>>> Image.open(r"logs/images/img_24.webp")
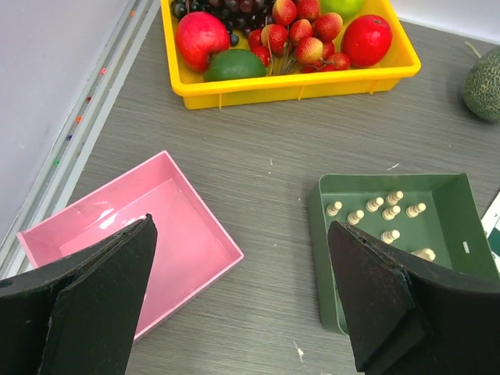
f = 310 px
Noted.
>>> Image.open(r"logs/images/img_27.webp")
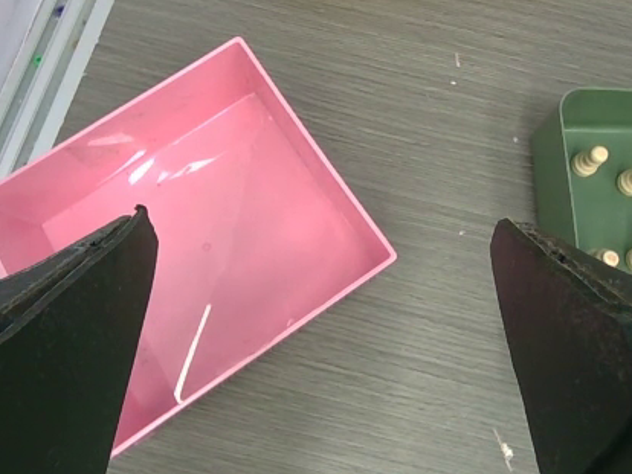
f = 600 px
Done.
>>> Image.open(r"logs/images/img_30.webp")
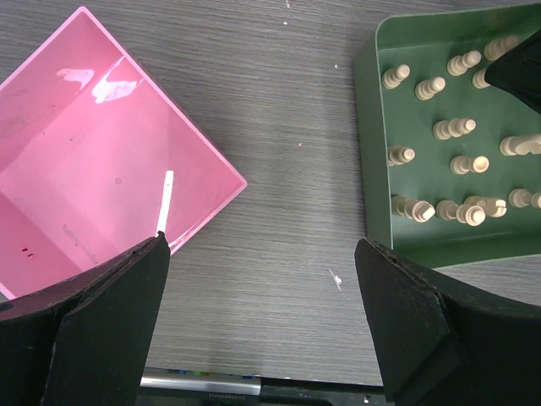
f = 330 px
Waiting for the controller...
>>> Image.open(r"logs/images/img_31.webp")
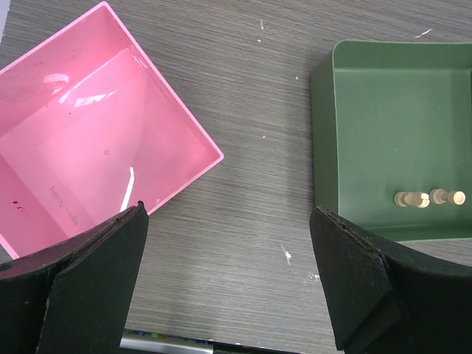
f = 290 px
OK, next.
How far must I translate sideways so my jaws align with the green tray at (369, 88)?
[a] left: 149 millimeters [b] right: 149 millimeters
b
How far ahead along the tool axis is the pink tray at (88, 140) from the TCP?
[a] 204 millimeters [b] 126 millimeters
b
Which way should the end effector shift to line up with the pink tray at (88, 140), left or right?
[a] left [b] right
a
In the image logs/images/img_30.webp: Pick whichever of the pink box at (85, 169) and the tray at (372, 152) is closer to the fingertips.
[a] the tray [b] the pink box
a
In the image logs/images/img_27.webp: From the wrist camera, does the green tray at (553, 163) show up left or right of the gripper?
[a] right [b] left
a
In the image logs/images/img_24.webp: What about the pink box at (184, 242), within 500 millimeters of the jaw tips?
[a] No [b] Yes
b
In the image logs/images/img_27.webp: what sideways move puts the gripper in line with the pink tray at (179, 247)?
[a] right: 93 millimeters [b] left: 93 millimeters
b
